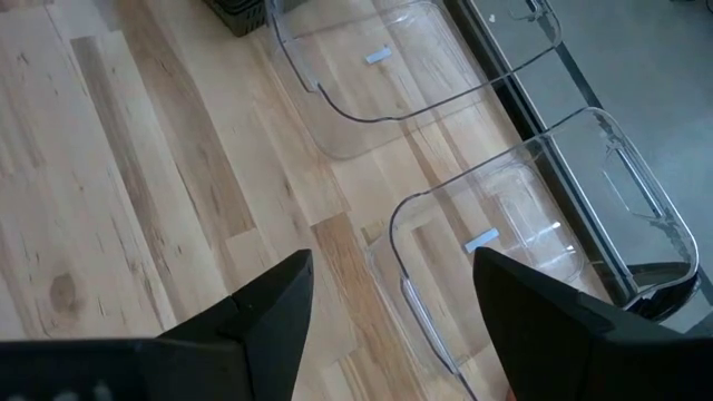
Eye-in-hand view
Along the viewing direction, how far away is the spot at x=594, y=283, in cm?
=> 40.9
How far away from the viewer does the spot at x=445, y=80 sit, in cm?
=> 43.5
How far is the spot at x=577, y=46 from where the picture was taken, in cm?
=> 181.9
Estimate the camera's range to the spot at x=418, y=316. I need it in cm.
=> 34.8
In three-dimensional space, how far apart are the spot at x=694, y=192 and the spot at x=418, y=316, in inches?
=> 83.0
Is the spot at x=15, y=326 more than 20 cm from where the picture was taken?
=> yes
